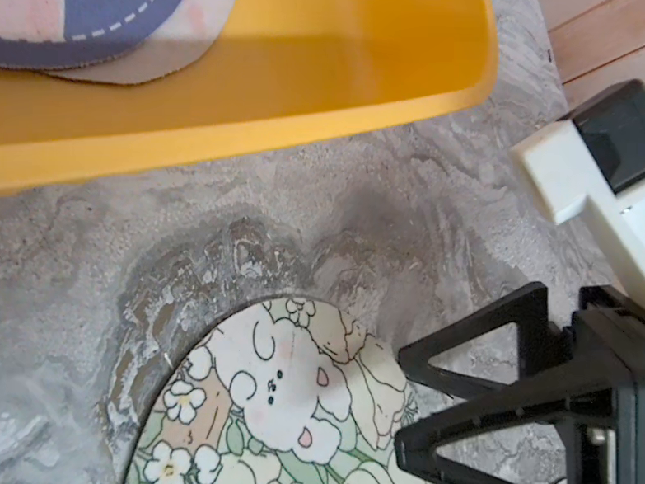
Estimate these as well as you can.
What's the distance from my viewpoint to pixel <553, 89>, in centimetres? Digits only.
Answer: 53.5
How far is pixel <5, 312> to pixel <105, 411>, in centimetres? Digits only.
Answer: 4.3
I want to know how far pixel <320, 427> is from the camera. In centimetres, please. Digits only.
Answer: 24.2
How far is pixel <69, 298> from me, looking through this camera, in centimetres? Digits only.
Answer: 17.7
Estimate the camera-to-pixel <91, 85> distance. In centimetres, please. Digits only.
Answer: 19.9
